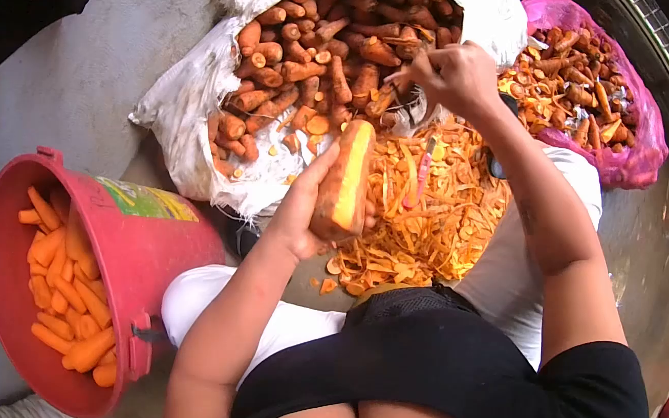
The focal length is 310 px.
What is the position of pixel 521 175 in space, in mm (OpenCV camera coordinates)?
(202, -36, 294)

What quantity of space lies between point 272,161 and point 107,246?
55.3 centimetres

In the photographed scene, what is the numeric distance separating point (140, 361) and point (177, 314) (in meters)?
0.093

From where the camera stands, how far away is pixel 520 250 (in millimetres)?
353

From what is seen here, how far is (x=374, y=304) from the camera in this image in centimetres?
38.7

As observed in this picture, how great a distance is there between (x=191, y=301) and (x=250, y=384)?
0.459 ft

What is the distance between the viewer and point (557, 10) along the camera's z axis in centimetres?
67.1

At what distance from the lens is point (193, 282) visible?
14.91 inches

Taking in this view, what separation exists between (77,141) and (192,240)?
381 mm

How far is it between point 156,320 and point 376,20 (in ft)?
2.646

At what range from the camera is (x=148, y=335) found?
33.5 centimetres

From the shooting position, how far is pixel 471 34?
58.7cm

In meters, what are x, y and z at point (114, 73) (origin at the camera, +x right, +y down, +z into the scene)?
(-0.499, -0.301, 0.529)

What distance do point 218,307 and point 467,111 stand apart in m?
0.340

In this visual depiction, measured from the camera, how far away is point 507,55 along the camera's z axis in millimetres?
636

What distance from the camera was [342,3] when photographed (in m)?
0.710

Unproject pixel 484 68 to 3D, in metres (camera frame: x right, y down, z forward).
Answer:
(0.160, -0.151, 0.283)

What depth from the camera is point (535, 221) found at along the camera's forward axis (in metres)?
0.295
